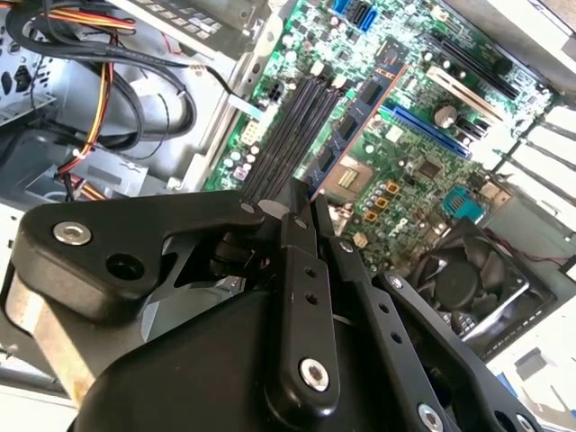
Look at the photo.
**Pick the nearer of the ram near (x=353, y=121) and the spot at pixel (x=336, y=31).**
ram near (x=353, y=121)

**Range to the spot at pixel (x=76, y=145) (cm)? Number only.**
27.1

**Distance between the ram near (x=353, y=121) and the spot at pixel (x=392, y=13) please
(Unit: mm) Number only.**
182

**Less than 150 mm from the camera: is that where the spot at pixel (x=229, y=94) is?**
no

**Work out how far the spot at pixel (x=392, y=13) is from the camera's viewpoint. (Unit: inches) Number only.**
10.9

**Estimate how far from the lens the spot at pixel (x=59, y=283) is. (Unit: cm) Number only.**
6.3

